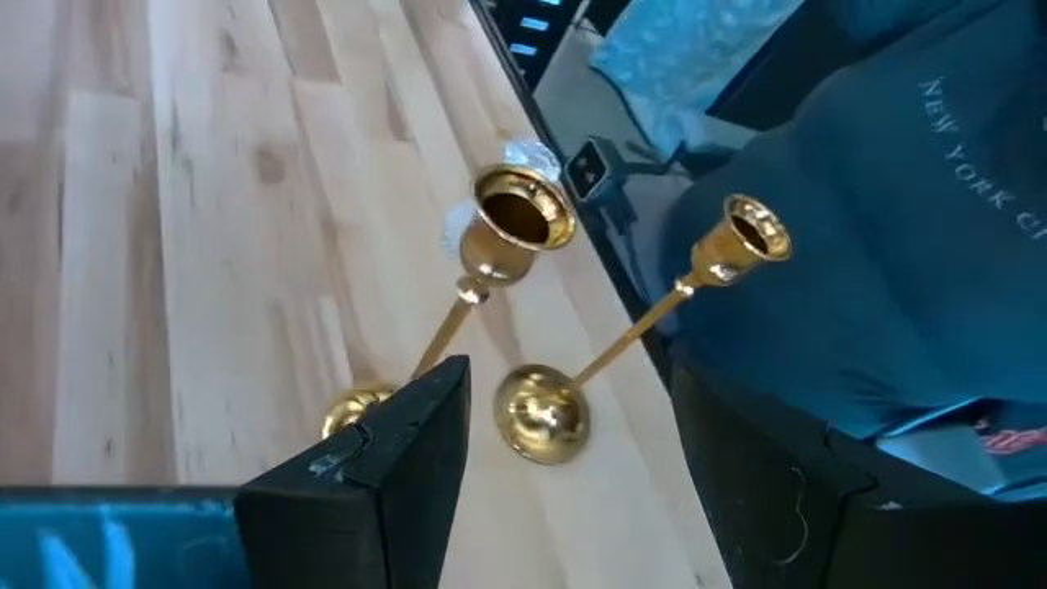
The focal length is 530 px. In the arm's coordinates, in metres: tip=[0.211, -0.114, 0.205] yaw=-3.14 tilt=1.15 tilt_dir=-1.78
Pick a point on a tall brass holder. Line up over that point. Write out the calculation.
Tall brass holder: pixel (543, 422)
Where the gripper would land: below the image
Error right in the image ~ 0.085 m
Error up in the image ~ 0.113 m
Image right, in the arm's axes = (cos(yaw), sin(yaw)) = (cos(-3.14), sin(-3.14)) = (-1.000, -0.002)
Image up, in the arm's axes = (-sin(yaw), cos(yaw)) = (0.002, -1.000)
Move = error right * image right + error up * image up = 0.085 * (-1.000, -0.002) + 0.113 * (0.002, -1.000) = (-0.085, -0.113) m
New position = tip + move = (0.211, -0.114) + (-0.085, -0.113) = (0.126, -0.227) m
Length of the move = sqrt((-0.085)**2 + (-0.113)**2) = 0.141 m
Lined up before the move (within 0.02 m)? 0.141 >= 0.02, so no
